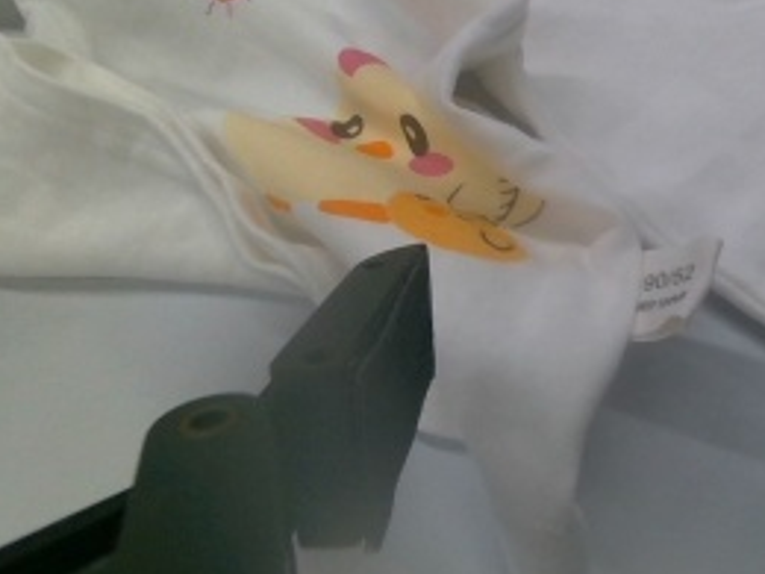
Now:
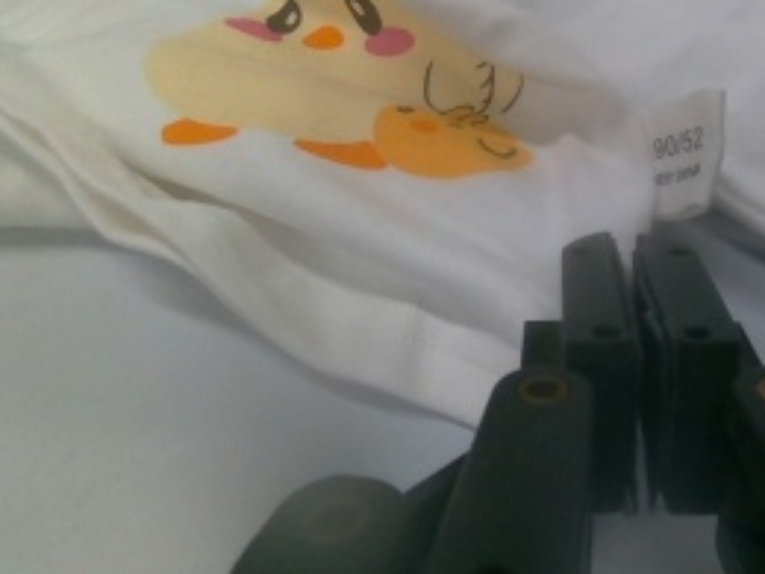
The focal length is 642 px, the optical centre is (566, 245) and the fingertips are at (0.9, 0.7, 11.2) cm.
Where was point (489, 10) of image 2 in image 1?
[529, 145]
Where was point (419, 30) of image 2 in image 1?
[460, 158]
